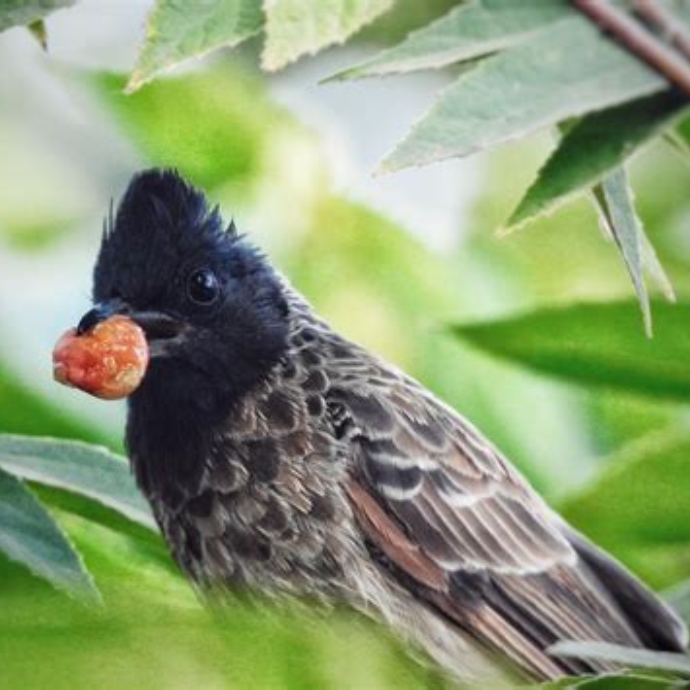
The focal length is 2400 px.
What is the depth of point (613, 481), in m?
0.550
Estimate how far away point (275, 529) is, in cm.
54.6
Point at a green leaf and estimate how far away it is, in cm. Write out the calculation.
Position in the image: (525, 94)
Edges: (379, 168), (624, 53)
Apparent size = √((624 − 379)² + (168 − 53)²) = 271 px
Actual size ≈ 5.5 cm
Depth = focal length × actual size ÷ apparent size = 2400 × 5.5 ÷ 271 = 48.7 cm
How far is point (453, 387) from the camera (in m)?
0.566
